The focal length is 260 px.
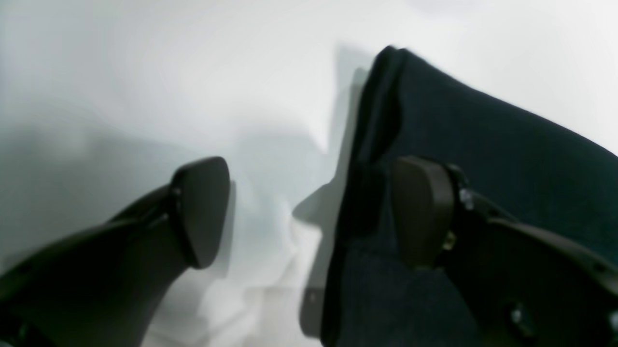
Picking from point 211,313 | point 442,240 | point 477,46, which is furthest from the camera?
point 477,46

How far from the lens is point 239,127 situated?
0.159m

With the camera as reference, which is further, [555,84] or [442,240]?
[555,84]

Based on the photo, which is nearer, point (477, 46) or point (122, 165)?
point (122, 165)

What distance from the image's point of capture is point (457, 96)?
6.23 inches

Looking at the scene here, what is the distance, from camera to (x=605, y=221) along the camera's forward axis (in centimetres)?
16.7

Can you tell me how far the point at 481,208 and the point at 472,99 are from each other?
118mm

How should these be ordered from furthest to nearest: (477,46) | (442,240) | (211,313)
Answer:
(477,46), (211,313), (442,240)

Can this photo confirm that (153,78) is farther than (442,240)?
Yes

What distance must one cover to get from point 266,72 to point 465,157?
13.4 cm

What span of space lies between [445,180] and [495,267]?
25 mm

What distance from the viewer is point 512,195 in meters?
0.161

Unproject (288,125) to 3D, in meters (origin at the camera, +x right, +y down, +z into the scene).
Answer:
(-0.016, -0.032, 0.165)

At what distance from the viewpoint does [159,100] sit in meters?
0.153

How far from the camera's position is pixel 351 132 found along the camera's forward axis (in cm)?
17.2

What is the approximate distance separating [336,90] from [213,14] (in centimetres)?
9.2

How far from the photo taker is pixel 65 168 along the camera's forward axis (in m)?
0.139

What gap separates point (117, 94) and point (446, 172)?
0.572ft

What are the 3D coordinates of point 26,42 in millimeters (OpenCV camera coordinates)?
(-162, -75, 143)

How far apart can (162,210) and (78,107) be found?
0.124 m

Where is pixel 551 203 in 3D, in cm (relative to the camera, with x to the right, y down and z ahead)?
(15.0, 1.7, 16.4)

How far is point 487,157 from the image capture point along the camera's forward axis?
0.526ft

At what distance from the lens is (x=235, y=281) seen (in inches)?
5.74
